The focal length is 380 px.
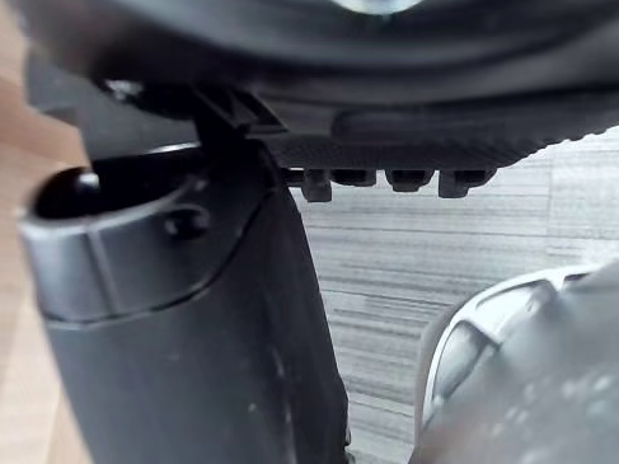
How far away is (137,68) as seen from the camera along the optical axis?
5.2cm

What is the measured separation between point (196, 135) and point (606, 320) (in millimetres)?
78

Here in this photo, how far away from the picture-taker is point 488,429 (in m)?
0.08

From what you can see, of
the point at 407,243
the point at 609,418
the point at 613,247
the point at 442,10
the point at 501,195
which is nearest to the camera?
the point at 442,10

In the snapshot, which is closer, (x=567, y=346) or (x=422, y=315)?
(x=567, y=346)

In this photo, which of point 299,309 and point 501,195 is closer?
point 299,309

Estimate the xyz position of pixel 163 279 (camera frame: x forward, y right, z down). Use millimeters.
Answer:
(50, -18, 6)

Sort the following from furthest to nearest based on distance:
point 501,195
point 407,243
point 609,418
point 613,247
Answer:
point 407,243
point 501,195
point 613,247
point 609,418

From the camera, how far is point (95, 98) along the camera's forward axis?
0.06 m

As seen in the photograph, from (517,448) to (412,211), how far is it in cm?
60.0

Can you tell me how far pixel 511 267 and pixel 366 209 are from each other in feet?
0.89

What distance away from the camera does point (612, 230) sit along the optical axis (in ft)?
1.59

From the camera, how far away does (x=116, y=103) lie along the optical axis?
0.06 meters

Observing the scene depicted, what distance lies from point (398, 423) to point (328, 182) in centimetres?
58.0

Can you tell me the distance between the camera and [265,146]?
67 millimetres

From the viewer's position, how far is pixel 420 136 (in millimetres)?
65

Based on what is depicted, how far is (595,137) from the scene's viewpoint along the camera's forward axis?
20.62 inches

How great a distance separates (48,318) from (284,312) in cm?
3.2

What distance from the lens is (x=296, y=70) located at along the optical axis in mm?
50

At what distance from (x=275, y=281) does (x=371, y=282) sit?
2.019 ft

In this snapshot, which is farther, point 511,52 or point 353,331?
point 353,331

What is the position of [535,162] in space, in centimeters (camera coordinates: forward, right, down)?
(56.0, 34.2, -10.6)

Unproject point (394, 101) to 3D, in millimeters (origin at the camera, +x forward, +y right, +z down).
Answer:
(54, 12, -18)
